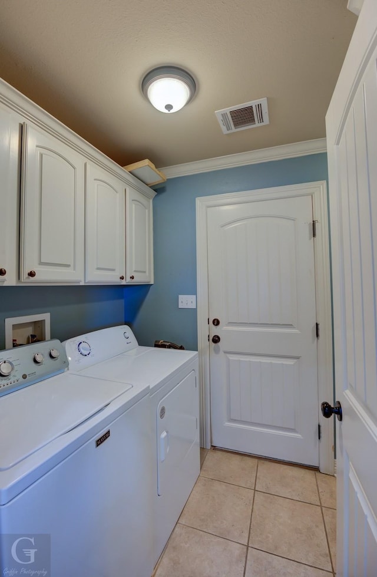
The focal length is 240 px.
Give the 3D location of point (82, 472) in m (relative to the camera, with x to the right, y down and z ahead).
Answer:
(-0.34, 0.60, 0.79)

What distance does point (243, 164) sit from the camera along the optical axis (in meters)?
1.99

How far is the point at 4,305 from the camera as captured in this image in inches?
52.7

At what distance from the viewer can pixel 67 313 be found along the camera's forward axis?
173 centimetres

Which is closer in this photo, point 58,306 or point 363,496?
point 363,496

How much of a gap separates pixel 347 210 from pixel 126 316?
2005 mm

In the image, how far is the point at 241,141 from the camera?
179cm

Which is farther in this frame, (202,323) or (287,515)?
(202,323)

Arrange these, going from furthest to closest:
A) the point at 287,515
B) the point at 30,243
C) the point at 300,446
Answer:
the point at 300,446, the point at 287,515, the point at 30,243

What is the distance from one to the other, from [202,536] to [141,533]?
0.51 metres

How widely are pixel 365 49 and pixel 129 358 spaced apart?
5.65ft

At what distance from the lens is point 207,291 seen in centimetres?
208

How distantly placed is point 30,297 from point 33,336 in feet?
0.79

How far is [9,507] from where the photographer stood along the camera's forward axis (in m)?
0.59

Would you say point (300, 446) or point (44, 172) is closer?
point (44, 172)

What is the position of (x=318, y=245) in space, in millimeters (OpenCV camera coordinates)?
(958, -317, 1795)

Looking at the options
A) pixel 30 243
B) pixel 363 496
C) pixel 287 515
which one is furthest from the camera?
pixel 287 515

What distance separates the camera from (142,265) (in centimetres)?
206

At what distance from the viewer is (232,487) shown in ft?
5.49

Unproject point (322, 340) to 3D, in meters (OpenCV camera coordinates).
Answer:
(0.98, 0.38, 1.78)

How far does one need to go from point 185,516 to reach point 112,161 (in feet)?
7.46

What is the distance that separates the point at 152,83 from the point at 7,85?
0.63 meters

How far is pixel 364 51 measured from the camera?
60cm
